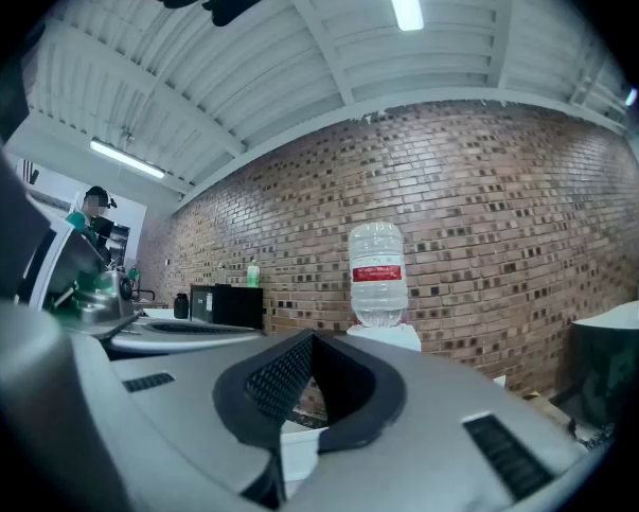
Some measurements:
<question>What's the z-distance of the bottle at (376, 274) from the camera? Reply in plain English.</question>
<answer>0.59 m from the camera.</answer>
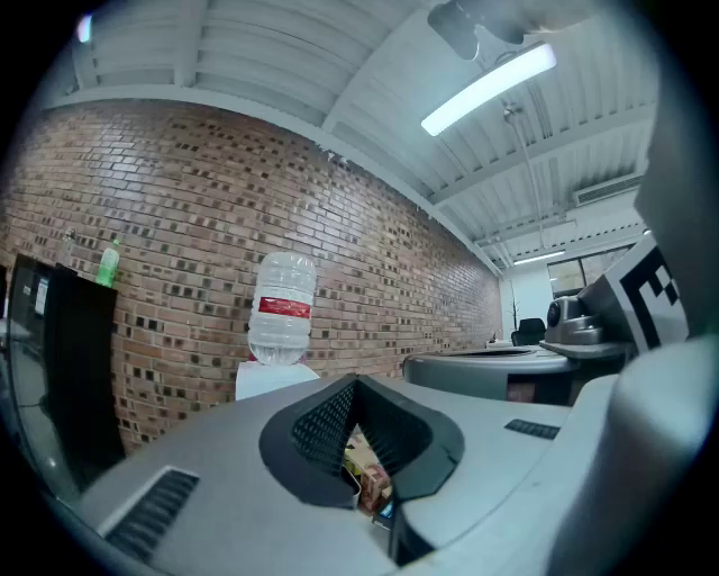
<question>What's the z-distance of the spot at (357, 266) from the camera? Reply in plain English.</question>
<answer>1.20 m from the camera.</answer>
